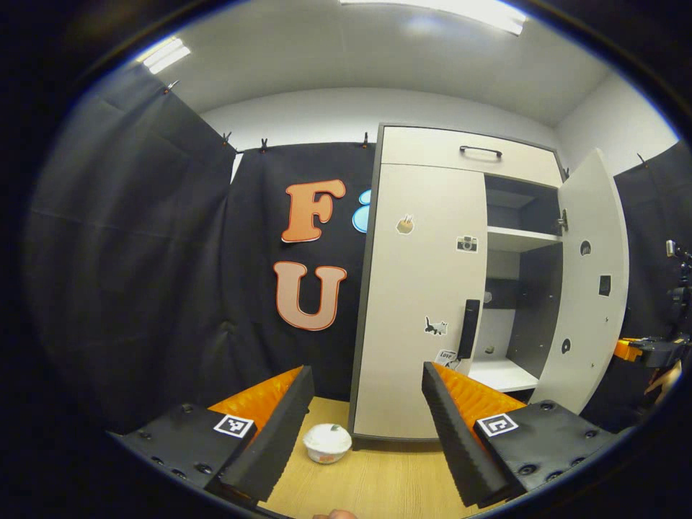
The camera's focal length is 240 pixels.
Not the pixel distance, the real one: how far is the spot at x=478, y=399 from the spot at x=380, y=423? A rough figure will do. Write numbers in words.
five hundred thirty-eight millimetres
Not the pixel distance, the real one: how far is the spot at x=525, y=189 from the spot at x=443, y=186? A rough figure will do. Write numbers in words.
two hundred seventy-five millimetres
Not the pixel distance, the real one: how far is the spot at x=489, y=231 from the spot at x=400, y=169? A rough figure will do. Write numbers in words.
two hundred sixty-nine millimetres
What's the depth to the spot at x=287, y=313? A rough figure will do. Write numbers in words.
one thousand twenty-five millimetres
